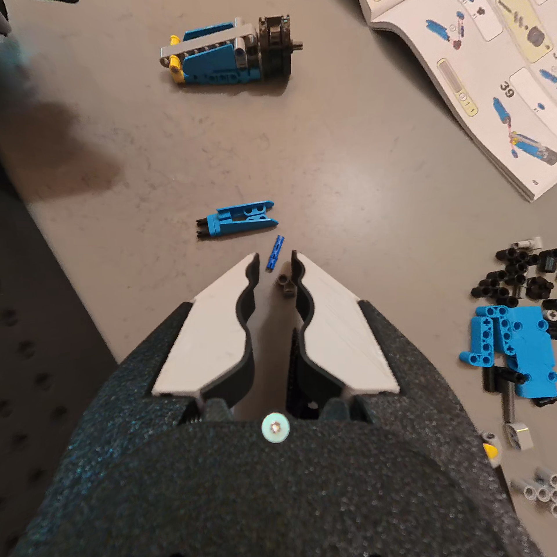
Q1. How distant is pixel (256, 66) from pixel (430, 217)? (in m)
A1. 0.166 m

Q2. Would you say pixel (430, 217) or pixel (253, 515) is farther from the camera?
A2. pixel (430, 217)

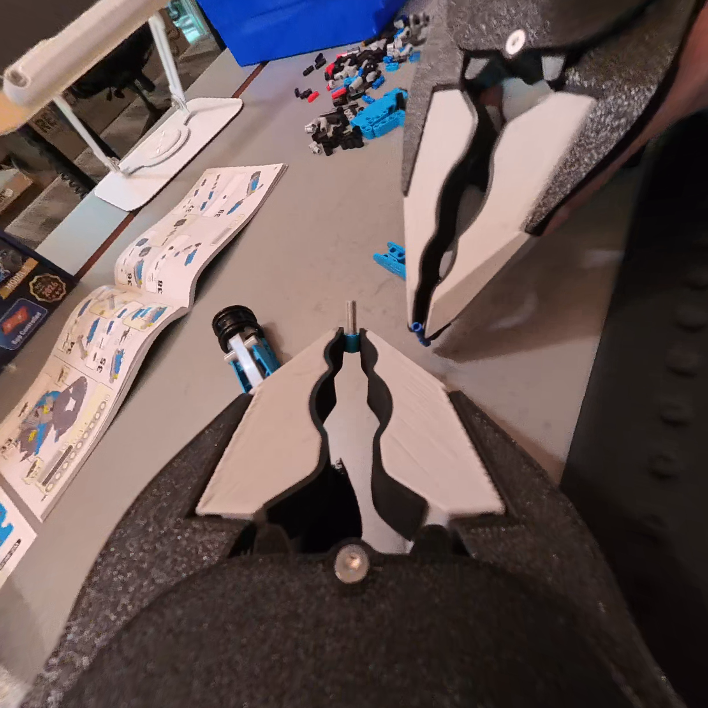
Q3. How distant is pixel (370, 247) from pixel (192, 18)? (in m)
A3. 4.762 m

Q4. Would you say pixel (192, 18) or pixel (388, 56) is farther from the camera?
A4. pixel (192, 18)

